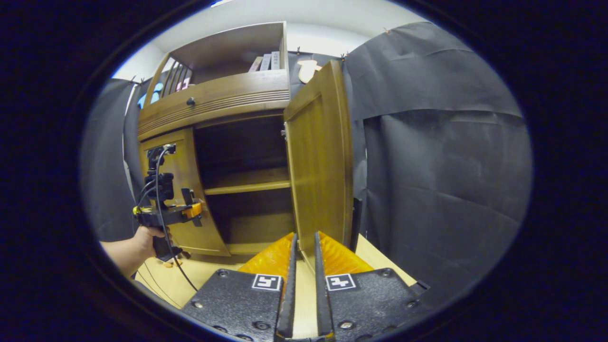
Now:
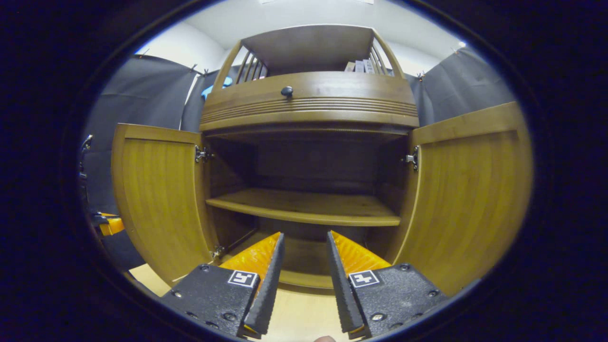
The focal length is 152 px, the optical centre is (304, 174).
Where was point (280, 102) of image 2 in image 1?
[188, 109]
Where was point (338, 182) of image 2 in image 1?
[252, 161]
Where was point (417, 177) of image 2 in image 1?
[288, 148]
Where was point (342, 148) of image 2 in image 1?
[251, 133]
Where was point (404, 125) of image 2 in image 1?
[276, 108]
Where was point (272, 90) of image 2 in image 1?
[182, 101]
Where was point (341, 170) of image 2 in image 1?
[253, 151]
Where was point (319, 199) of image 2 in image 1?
[234, 177]
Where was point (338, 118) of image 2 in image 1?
[224, 114]
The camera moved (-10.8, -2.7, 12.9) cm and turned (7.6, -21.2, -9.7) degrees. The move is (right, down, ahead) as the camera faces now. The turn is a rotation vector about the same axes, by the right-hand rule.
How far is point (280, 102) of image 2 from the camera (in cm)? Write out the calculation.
In image 1: (188, 109)
Lens distortion: too large to triangulate
Depth by eye ~ 28.9 cm
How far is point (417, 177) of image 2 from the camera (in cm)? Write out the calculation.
In image 1: (288, 148)
Lens distortion: too large to triangulate
Depth by eye ~ 23.7 cm
